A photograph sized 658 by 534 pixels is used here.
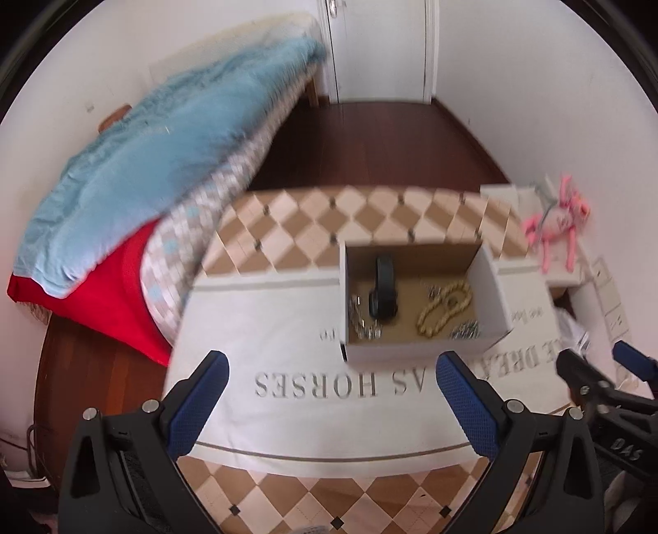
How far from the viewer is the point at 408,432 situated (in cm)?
23.2

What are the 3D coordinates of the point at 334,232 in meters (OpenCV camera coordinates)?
(0.006, -0.074, 0.397)

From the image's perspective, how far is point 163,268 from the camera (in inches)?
14.69

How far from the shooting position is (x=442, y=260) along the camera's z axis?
30.5 cm

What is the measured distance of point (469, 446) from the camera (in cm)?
21.0

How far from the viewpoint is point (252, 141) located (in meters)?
0.628

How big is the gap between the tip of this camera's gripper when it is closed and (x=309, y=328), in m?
0.187

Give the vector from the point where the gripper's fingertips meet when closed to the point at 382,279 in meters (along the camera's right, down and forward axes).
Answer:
(0.059, -0.034, 0.150)

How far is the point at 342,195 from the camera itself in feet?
1.454

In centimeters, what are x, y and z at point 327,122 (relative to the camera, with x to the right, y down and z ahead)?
(-2.3, -116.6, 162.3)

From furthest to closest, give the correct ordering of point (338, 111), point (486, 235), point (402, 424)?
point (338, 111) > point (486, 235) > point (402, 424)

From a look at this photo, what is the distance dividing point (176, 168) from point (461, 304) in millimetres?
547

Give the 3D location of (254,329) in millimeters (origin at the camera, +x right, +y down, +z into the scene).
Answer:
(-100, 66, 320)

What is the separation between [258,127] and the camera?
2.129 ft

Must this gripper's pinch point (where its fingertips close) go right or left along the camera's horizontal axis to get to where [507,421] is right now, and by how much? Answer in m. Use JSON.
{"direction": "right", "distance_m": 0.058}

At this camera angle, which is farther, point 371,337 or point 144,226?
point 144,226

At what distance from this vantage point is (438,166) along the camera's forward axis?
4.006 ft

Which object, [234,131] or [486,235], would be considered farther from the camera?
[234,131]

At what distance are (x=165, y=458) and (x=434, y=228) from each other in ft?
1.384

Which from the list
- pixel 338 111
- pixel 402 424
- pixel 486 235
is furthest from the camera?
pixel 338 111

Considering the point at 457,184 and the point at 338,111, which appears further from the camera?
the point at 338,111

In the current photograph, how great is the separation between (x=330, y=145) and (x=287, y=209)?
120.7cm

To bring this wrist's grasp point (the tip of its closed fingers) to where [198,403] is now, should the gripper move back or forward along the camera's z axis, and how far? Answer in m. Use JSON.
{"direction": "back", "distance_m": 0.054}

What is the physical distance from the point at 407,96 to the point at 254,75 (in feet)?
5.920

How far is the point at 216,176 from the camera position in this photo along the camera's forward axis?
518 mm

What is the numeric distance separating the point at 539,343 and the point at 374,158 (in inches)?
50.62

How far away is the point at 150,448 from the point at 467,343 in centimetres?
26.4
